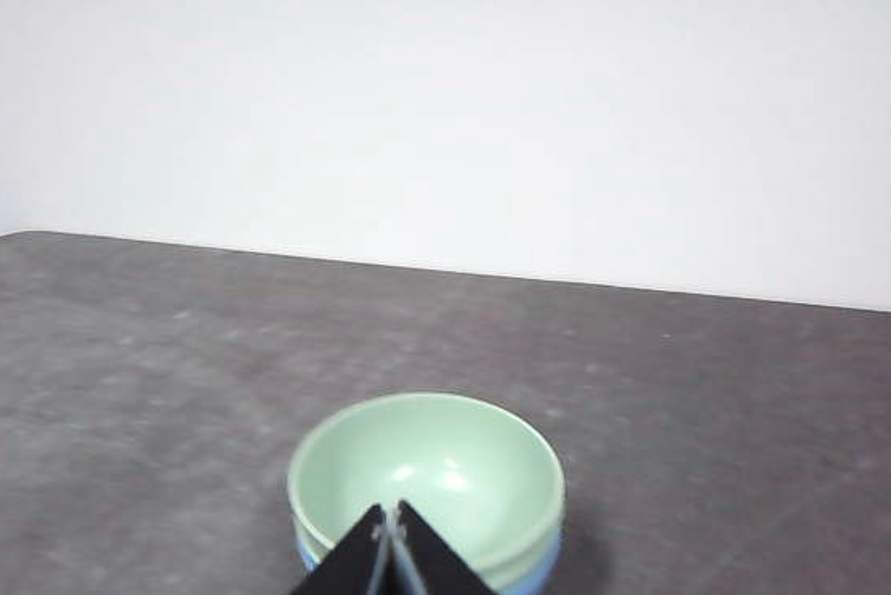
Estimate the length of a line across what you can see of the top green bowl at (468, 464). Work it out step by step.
Actual size ≈ 13.4 cm
Opposite edges: (291, 462), (562, 505)
Size in pixels = √((562 - 291)² + (505 - 462)²) = 274 px
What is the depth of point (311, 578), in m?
0.100
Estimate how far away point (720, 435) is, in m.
0.522
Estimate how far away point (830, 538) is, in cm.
42.7
